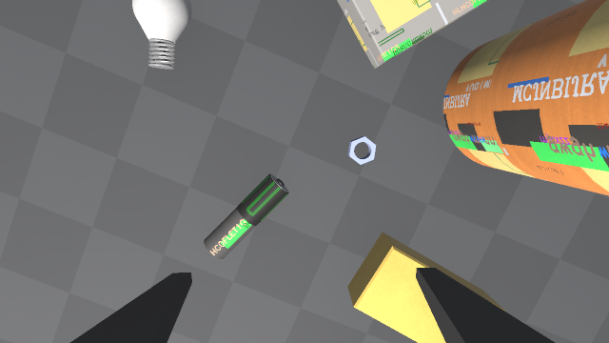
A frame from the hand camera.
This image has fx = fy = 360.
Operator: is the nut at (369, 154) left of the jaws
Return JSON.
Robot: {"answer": false}
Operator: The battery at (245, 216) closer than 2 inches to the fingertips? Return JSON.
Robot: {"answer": false}
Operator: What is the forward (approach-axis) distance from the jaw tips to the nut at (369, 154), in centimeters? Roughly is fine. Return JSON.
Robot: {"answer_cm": 8}
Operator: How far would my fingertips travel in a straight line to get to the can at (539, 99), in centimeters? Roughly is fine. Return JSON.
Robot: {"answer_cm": 9}
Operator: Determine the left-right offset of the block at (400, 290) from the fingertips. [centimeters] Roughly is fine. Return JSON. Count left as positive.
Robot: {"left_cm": -5}
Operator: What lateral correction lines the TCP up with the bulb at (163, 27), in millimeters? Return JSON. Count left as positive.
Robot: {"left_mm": 63}
